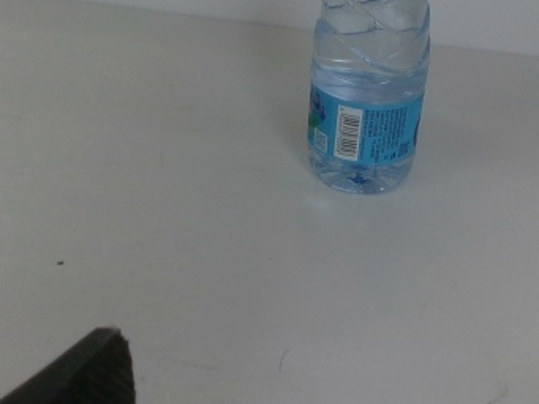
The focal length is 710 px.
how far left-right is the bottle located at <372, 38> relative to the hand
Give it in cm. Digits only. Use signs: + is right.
2.4
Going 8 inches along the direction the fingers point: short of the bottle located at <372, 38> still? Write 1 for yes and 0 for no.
1
